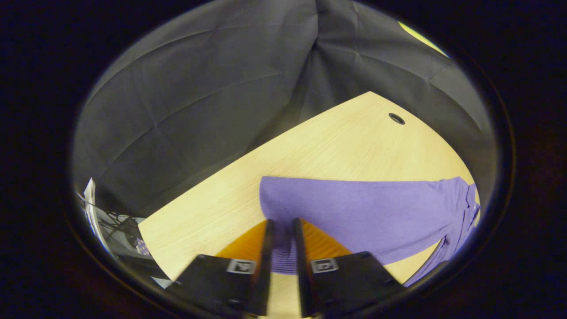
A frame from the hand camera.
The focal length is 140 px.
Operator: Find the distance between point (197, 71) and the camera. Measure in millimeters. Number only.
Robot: 370
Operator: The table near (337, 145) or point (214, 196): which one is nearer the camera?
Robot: point (214, 196)
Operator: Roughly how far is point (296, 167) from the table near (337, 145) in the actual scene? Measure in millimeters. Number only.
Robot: 90
